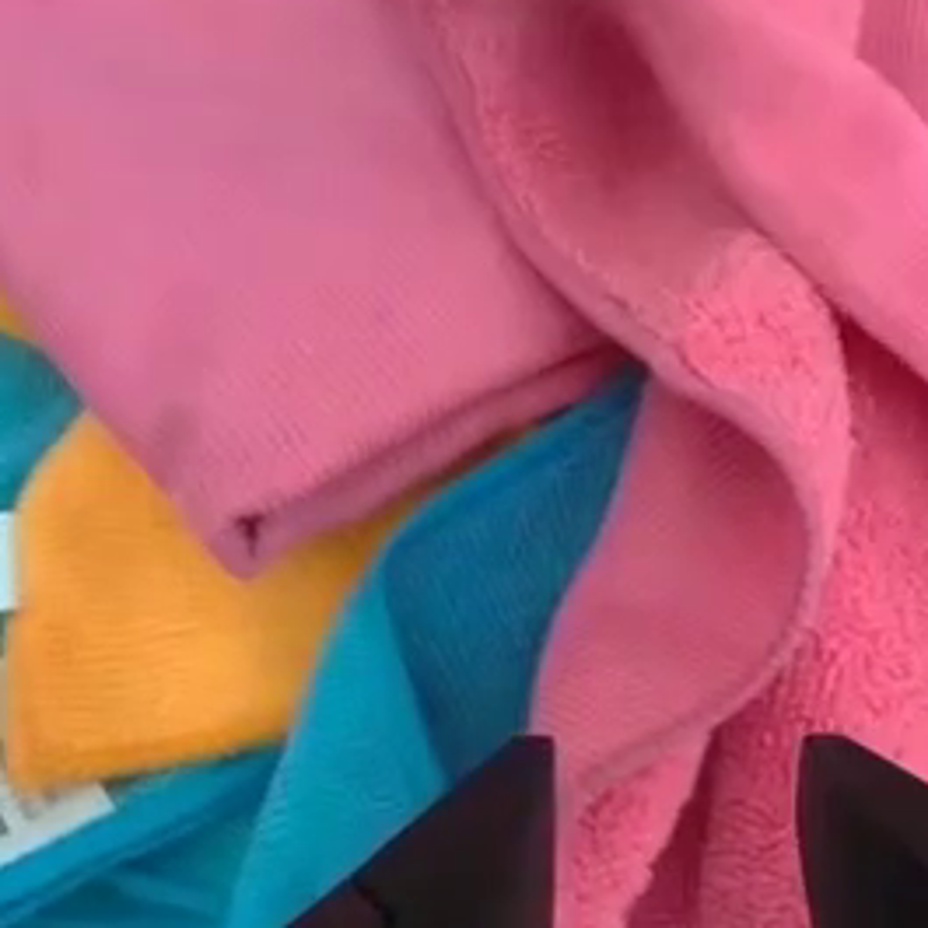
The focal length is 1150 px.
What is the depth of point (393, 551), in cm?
18.4
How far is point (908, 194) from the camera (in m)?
0.183
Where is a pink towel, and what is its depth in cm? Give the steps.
Pixel: (155, 110)
Edge pixels: (1, 285), (408, 37)
Size in pixels = sqrt((408 - 1)**2 + (285 - 37)**2) = 477 px
Actual size ~ 8.4 cm
Depth = focal length * actual size / size in pixels = 1150 * 8.4 / 477 = 20.3 cm
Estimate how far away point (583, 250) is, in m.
0.187
